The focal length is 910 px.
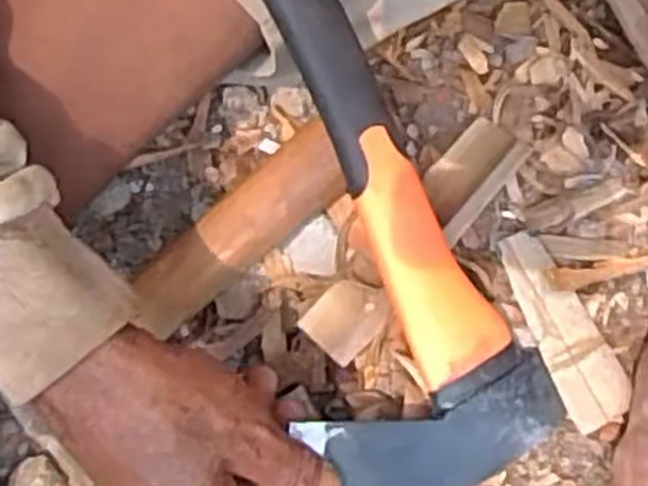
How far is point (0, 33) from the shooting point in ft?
1.31

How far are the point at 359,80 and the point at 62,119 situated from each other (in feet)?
0.44

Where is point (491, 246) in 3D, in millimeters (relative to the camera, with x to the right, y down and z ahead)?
(92, 2, 496)

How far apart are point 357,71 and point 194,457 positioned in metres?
0.19

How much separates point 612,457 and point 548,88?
198 millimetres

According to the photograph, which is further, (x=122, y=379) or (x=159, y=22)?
(x=159, y=22)

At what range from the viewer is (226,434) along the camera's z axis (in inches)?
13.99

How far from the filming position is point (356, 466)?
42.1 cm

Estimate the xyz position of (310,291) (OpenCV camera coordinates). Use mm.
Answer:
(-7, 26, 513)

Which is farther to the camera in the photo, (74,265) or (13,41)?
(13,41)

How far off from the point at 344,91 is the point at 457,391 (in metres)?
0.15

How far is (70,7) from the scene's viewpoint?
408mm

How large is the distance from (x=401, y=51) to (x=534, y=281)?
15.6cm

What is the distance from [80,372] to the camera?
1.098ft

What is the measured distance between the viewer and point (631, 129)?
48.9 centimetres

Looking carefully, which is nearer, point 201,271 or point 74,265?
point 74,265

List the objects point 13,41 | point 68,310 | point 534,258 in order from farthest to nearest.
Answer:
point 534,258
point 13,41
point 68,310

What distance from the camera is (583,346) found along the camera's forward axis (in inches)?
17.93

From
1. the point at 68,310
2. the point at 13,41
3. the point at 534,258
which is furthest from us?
the point at 534,258

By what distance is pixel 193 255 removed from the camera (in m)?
0.48

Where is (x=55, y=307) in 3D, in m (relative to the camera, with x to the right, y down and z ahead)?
(-0.092, 0.022, 0.330)

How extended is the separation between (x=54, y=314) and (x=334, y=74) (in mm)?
170

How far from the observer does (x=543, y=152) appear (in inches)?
19.24
